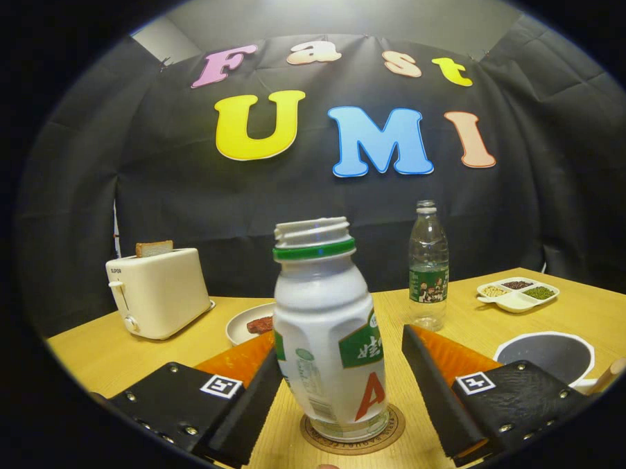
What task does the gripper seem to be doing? It seems to be picking up or placing a white bottle on a coaster.
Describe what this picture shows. A gripper is around a white bottle on a wooden table that also holds a toaster, a clear bottle, and some dishes, with colorful letters on a black backdrop behind.
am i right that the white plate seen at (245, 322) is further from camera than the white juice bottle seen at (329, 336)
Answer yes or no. yes
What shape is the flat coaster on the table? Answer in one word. Round
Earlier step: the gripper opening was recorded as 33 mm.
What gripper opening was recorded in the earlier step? The recorded gripper opening was 33 mm.
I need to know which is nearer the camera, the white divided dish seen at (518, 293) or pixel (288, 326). pixel (288, 326)
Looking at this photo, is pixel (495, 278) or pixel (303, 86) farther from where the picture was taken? pixel (303, 86)
